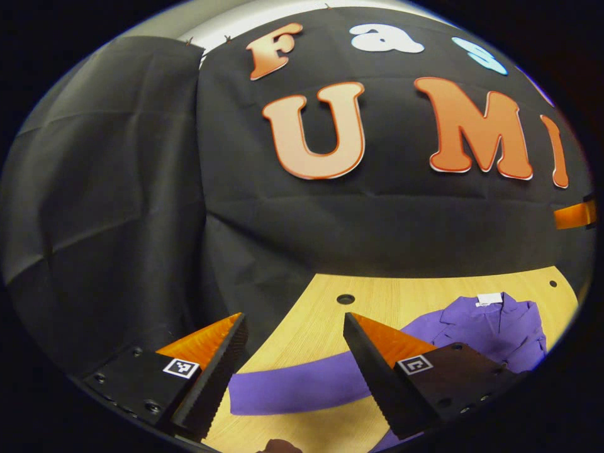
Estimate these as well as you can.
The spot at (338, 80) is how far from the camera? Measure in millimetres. 472 mm
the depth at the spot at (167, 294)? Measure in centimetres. 62.9 cm
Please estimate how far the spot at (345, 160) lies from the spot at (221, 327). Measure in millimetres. 600 mm
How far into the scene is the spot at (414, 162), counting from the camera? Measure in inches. 19.6 in
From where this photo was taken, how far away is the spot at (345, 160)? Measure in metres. 0.590 m
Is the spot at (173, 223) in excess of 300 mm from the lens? yes
